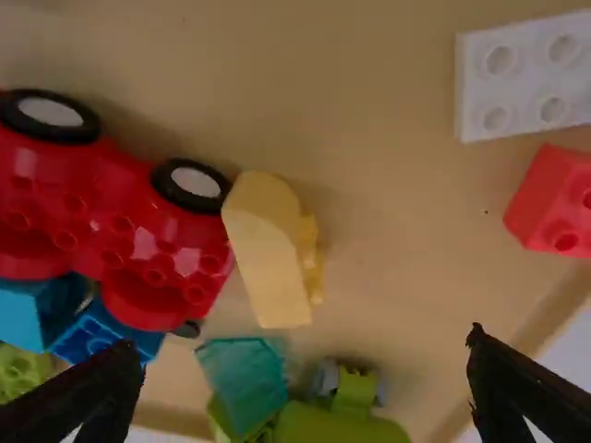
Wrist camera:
In the unaltered camera image, is the red block located at (555, 202) to the right or left of the gripper?
=> right
Which of the white block located at (525, 74) or the pale yellow sloped block located at (268, 254) would a wiper moving downward from the image's top border reach sooner?
=> the white block
If the image were flipped top to bottom before planning, on which side, right or left, would the red block located at (555, 202) appear?
=> right
In the camera's image, would moving the pale yellow sloped block located at (268, 254) straight to the left head it toward the white block located at (525, 74)?
=> no
When handing tools across in bottom-to-top image order, which of the pale yellow sloped block located at (268, 254) or the white block located at (525, 74) passes over first?
=> the pale yellow sloped block
If the white block located at (525, 74) started tipping sideways toward the pale yellow sloped block located at (268, 254), which side of the white block located at (525, 74), left or right as the camera sees it, would need a brace?
=> left
